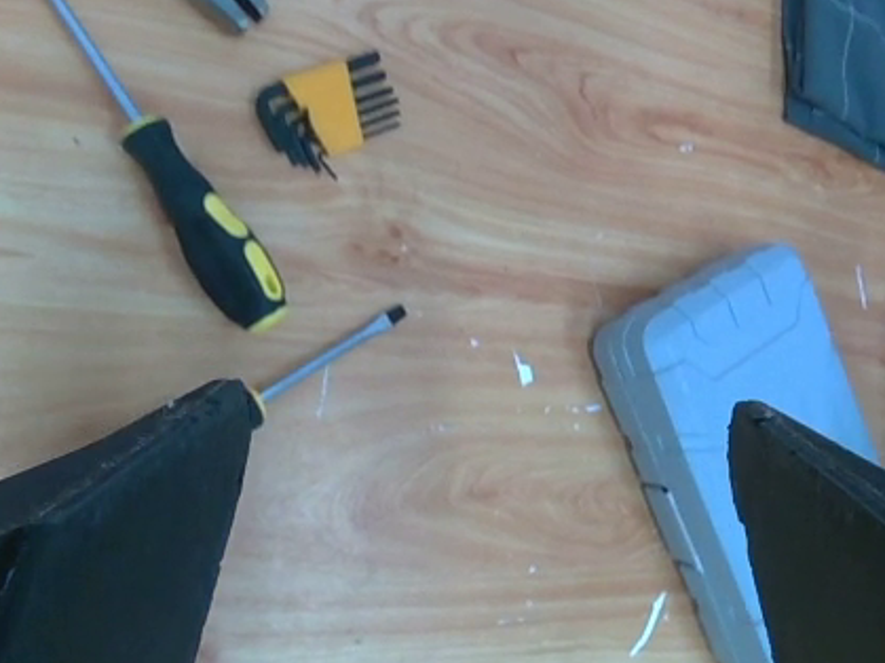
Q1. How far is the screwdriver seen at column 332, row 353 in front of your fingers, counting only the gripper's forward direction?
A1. roughly 11.0cm

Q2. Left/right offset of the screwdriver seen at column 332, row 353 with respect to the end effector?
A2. 6.2cm to the left

